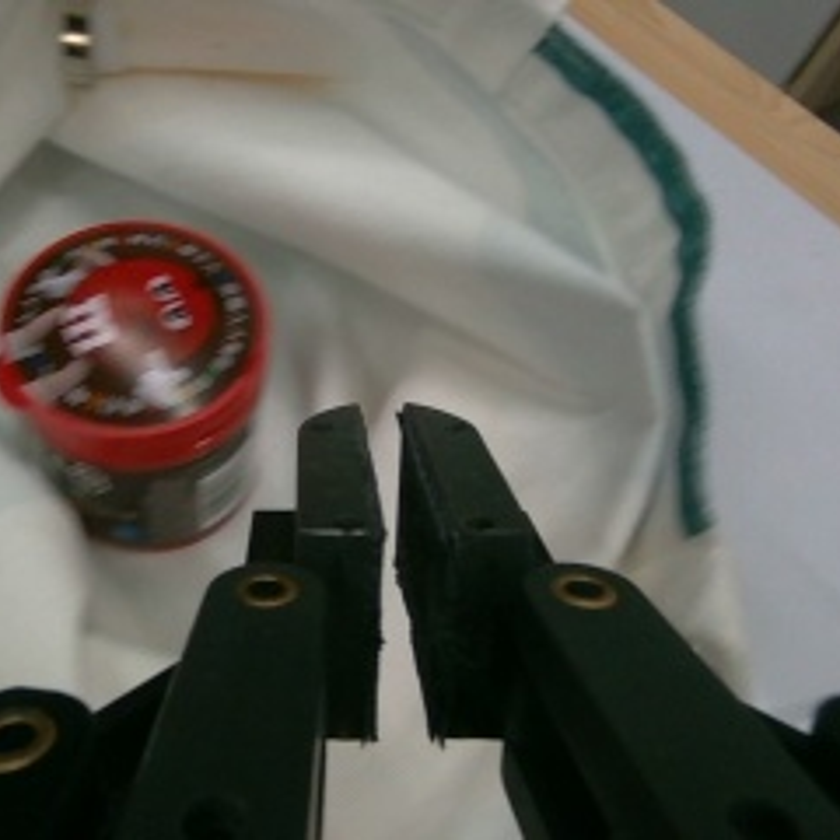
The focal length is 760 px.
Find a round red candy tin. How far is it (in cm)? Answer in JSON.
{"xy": [131, 362], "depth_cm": 17.2}
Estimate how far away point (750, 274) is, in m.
0.315
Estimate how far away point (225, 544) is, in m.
0.230
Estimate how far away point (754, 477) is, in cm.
26.5
